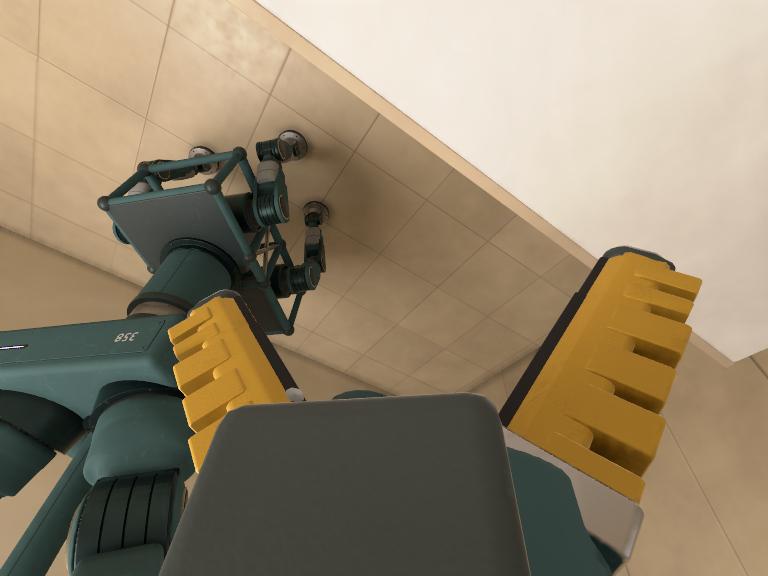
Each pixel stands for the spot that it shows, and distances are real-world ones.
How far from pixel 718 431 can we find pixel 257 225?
4.751ft

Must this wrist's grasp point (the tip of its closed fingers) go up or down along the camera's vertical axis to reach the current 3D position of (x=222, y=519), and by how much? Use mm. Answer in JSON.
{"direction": "down", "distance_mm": 16}

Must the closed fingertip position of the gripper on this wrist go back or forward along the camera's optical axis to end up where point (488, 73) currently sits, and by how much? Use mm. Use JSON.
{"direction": "forward", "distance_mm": 276}

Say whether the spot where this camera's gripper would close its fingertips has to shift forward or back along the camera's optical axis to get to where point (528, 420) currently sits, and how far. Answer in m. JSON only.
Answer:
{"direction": "back", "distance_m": 0.054}

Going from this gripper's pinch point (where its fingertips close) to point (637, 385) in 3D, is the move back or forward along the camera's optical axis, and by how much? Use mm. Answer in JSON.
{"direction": "back", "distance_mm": 54}

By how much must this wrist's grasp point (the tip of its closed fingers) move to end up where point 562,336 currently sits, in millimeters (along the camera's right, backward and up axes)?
(33, 39, -7)

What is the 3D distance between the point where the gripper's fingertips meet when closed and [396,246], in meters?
1.369

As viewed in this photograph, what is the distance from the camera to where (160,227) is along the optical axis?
87.4 cm

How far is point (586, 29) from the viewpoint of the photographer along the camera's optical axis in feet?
1.231

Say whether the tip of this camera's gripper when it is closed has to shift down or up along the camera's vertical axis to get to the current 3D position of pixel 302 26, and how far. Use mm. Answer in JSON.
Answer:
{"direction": "up", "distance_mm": 272}

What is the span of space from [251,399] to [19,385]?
2.412 feet

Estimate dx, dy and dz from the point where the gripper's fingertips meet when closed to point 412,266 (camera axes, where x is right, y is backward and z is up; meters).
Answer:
(0.107, -1.422, 0.093)

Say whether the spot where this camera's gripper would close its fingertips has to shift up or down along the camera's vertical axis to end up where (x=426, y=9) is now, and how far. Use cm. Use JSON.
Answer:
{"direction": "up", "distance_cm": 27.9}

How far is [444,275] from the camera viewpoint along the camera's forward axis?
1.576 meters

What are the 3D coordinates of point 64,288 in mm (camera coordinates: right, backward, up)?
(-1286, -1519, -2)

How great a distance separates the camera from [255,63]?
42.52 inches

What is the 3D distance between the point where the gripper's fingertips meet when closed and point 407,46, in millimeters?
368

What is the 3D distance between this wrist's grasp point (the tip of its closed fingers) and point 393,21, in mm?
369

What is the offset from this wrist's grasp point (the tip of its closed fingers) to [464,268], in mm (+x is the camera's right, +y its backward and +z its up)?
(320, -1415, 85)

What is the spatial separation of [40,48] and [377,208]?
42.58 inches
